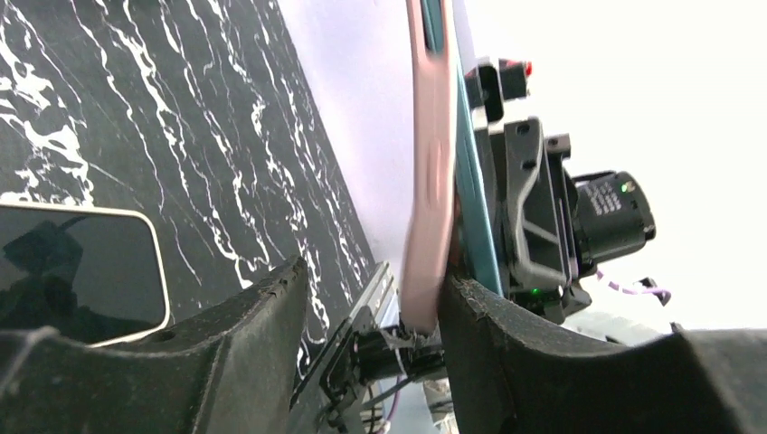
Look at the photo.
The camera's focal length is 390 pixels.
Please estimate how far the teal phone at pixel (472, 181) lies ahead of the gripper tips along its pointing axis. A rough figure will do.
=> Still 1cm.
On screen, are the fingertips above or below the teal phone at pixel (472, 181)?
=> The fingertips appear below the teal phone at pixel (472, 181) in the image.
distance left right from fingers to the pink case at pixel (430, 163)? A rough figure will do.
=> Looks like 2cm to the right.
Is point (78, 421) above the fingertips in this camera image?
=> No.
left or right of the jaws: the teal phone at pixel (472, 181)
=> Right, no doubt.
